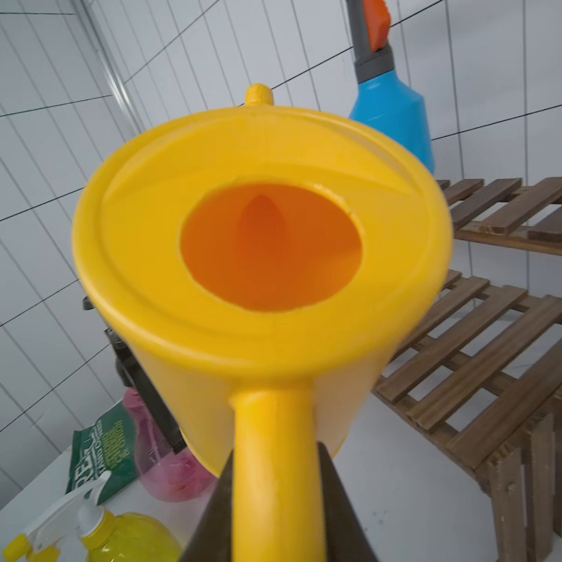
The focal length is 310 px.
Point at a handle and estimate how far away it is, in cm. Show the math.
Pixel: (277, 490)
Edges: (234, 473), (319, 473)
Size in pixels = 319 - 234 = 85 px
Physical size: about 1.5 cm
Distance from the camera = focal length * physical size / size in pixels = 310 * 1.5 / 85 = 5.5 cm
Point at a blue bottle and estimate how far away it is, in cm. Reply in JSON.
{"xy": [389, 108], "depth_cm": 33.5}
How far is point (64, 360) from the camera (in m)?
0.731
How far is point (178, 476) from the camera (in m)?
0.442
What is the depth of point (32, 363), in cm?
68.3
